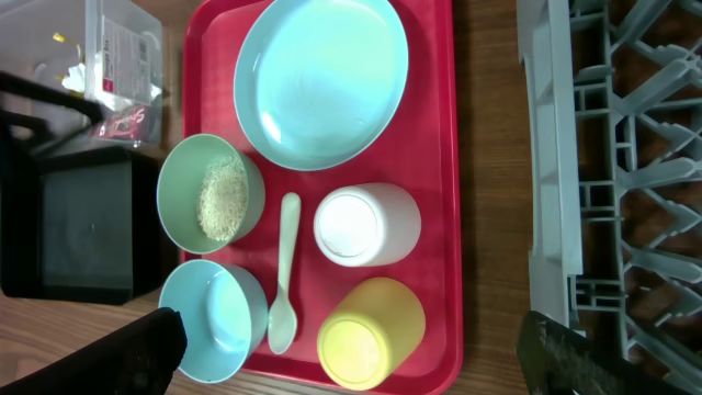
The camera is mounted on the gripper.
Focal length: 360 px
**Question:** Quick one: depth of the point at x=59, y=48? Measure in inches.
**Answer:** 19.6 inches

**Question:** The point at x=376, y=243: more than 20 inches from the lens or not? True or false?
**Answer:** false

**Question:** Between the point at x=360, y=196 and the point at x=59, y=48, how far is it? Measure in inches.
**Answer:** 20.7 inches

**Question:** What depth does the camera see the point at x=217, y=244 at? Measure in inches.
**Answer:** 14.6 inches

